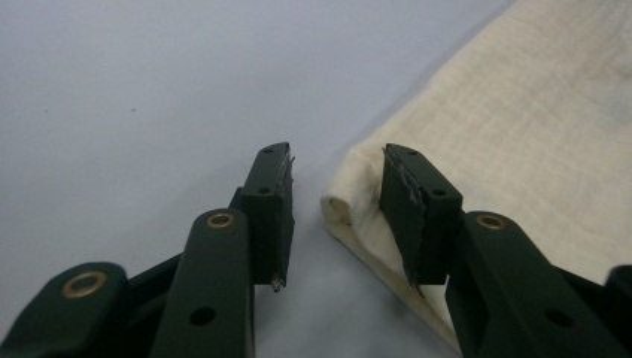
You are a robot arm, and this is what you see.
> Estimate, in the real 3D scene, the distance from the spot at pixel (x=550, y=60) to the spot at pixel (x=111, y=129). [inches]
8.0 in.
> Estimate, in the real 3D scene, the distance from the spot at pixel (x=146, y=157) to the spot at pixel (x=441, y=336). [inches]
4.3 in.
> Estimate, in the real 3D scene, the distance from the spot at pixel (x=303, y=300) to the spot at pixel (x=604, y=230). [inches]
4.2 in.
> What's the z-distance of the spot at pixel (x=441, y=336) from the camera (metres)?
0.088 m.
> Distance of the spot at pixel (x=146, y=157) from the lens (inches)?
4.4 in.
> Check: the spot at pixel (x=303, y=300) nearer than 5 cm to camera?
No.
